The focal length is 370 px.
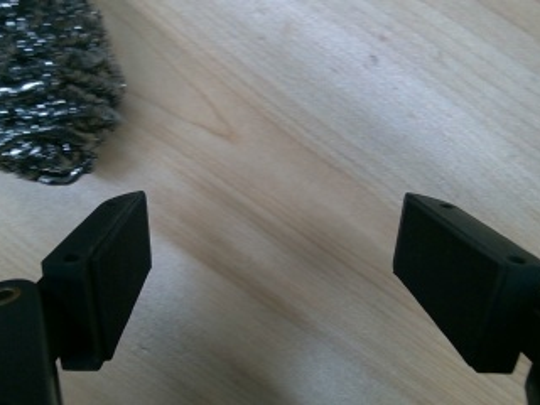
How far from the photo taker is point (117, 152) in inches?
4.80

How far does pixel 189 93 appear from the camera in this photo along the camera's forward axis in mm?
122

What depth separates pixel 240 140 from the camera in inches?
4.91

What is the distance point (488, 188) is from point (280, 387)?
0.10 m

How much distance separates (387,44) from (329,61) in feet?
0.07

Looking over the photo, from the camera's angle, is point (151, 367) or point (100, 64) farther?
point (151, 367)

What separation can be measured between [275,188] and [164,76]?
0.175 feet

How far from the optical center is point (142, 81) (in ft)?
0.40

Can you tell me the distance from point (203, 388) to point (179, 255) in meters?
0.05

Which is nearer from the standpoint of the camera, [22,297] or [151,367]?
[22,297]

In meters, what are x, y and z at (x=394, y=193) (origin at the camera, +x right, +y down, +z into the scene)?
(0.042, -0.003, 0.130)

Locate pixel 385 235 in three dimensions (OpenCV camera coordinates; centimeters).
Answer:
(4.0, 1.1, 13.1)

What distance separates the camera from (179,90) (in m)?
0.12

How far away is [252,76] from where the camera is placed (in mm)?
123

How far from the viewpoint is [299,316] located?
0.431 ft

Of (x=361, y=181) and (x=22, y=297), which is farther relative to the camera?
(x=361, y=181)

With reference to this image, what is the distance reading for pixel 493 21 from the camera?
0.13m

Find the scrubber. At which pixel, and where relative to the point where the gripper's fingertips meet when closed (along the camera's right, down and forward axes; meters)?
(2,80), offset (-0.059, -0.033, -0.037)
